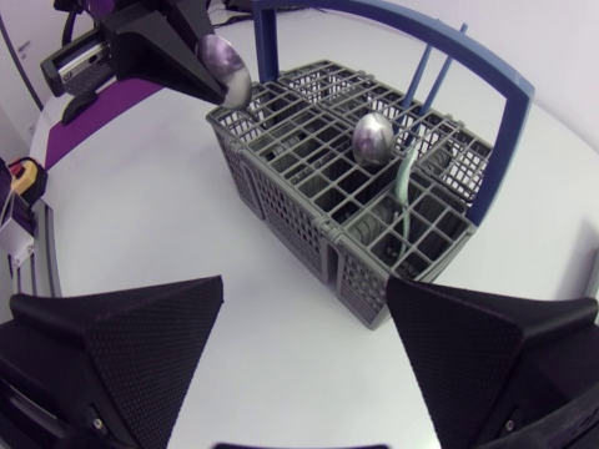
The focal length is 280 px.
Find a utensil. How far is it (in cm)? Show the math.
Pixel: (373, 135)
Opposite edges: (373, 112), (373, 165)
Size in pixels = 165 − 112 = 53 px
True size ≈ 3.3 cm
Depth = focal length × true size ÷ size in pixels = 280 × 3.3 ÷ 53 = 17.4 cm
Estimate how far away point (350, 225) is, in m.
0.155
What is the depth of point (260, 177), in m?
0.219
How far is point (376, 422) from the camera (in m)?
0.182
